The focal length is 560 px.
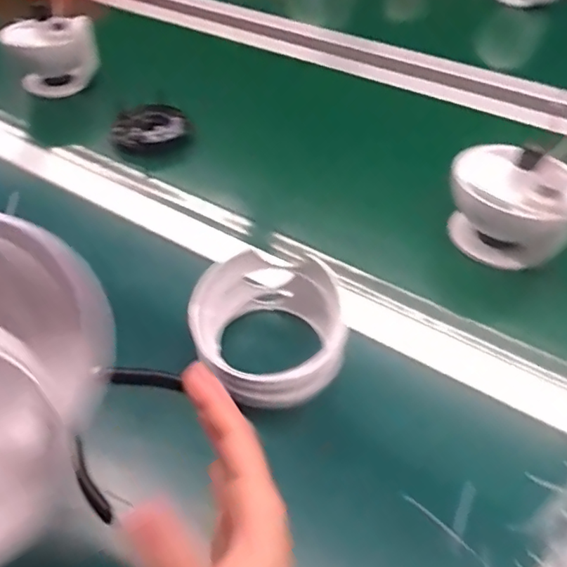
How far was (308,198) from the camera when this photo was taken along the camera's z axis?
97.0 cm

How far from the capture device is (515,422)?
0.46 meters

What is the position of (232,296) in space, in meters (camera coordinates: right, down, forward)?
(-0.045, 0.011, 0.481)

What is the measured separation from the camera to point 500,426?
0.45 meters

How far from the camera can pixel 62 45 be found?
0.71 meters

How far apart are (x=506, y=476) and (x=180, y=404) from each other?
0.827 feet

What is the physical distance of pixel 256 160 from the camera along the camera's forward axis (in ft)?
3.08

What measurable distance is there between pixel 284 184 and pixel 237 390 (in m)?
0.59

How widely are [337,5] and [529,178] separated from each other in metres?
0.97

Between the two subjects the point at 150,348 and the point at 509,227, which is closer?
the point at 509,227

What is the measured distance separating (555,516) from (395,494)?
0.11 metres

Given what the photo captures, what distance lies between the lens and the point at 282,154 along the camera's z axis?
942mm

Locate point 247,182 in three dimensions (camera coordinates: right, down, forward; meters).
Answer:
(-0.063, -0.173, 0.946)

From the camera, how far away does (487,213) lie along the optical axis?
1.729 feet

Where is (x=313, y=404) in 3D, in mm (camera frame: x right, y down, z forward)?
(23, 94, 437)

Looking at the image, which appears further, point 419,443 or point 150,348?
point 150,348

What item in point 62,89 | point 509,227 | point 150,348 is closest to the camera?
point 509,227

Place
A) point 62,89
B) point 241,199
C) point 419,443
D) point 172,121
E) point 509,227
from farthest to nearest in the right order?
point 241,199 → point 62,89 → point 172,121 → point 509,227 → point 419,443

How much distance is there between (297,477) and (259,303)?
156 mm

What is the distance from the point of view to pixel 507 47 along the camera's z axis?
44.43 inches

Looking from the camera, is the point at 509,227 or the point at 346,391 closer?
the point at 346,391

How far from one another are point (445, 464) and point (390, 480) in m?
0.04

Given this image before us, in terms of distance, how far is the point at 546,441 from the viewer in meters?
0.45
